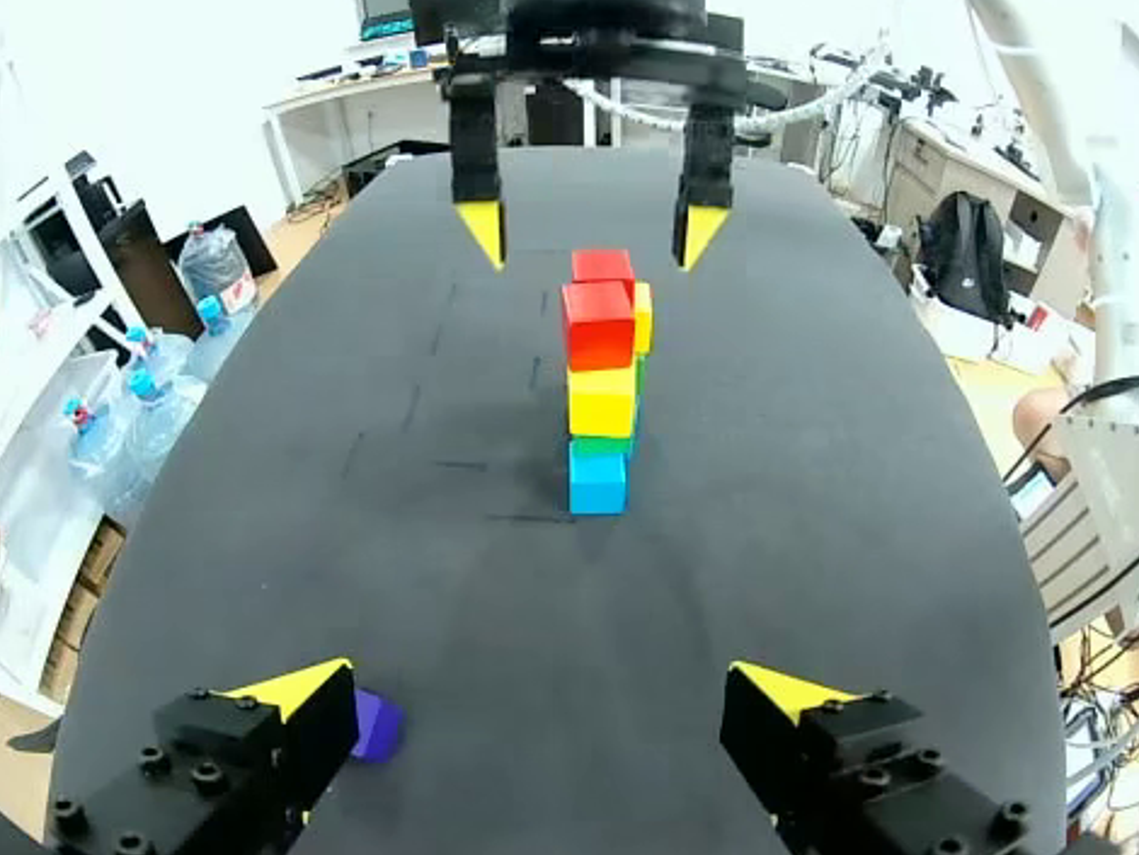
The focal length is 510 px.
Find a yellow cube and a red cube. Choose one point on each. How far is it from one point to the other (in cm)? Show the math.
Yellow cube: pixel (602, 398), depth ≈ 23.0 cm
Red cube: pixel (597, 308), depth ≈ 21.5 cm
Gap in the image plane ≈ 3.8 cm
Depth gap = 23.0 − 21.5 = 1.5 cm
Straight-line distance = √(gap in the image plane² + depth gap²) = √(3.8² + 1.5²) = 4.1 cm
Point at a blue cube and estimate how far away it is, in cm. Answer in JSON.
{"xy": [597, 473], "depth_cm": 27.2}
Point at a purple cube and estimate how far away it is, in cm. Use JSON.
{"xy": [376, 744], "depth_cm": 20.4}
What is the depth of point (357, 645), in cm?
25.3
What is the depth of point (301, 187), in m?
2.474
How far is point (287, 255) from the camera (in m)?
2.058
